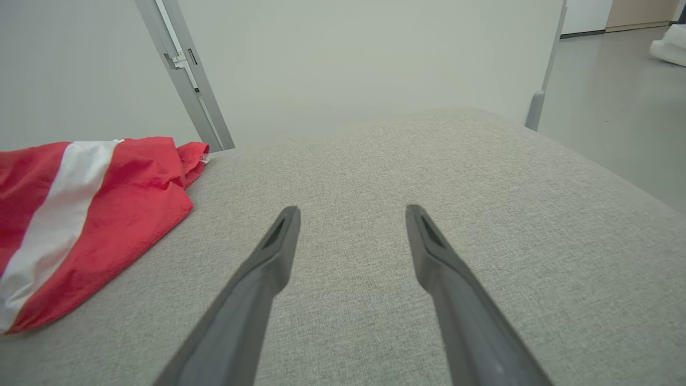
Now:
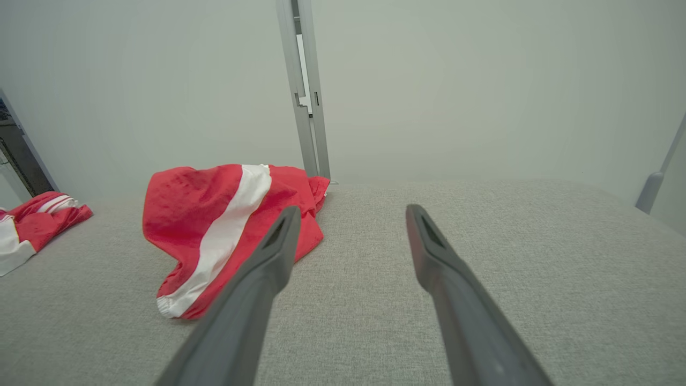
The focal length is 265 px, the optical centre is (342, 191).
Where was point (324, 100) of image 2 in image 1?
[201, 57]
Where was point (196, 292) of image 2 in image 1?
[20, 299]
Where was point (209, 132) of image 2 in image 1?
[70, 116]
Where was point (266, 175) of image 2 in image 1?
[106, 147]
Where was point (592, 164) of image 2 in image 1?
[479, 93]
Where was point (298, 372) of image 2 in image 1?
[153, 354]
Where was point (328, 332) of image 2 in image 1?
[191, 303]
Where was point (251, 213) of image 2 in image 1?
[93, 195]
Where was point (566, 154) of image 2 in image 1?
[456, 86]
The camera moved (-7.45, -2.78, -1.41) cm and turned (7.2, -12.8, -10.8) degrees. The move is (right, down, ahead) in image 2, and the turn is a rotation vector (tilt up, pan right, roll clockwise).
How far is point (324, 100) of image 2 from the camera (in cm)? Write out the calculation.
Same point in image 1: (201, 57)
Lens distortion: small
Without the rotation = (201, 57) rotated by (-7.2, 12.8, 10.8) degrees = (295, 89)
Parallax in x = 295 − 324 = -29 px
Pixels from centre = 295 − 342 = -47 px
Depth = (focal length × move right − pixels from centre × move ahead) / parallax = (265 × (-7.45) − (-47) × (-1.41)) / (-29) = (-1974.25 − 66.27) / (-29) = -2040.52 / (-29) = 70.4 cm
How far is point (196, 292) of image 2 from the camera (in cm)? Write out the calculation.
Same point in image 1: (20, 299)
Lens distortion: too large to triangulate
Depth ≈ 23.3 cm
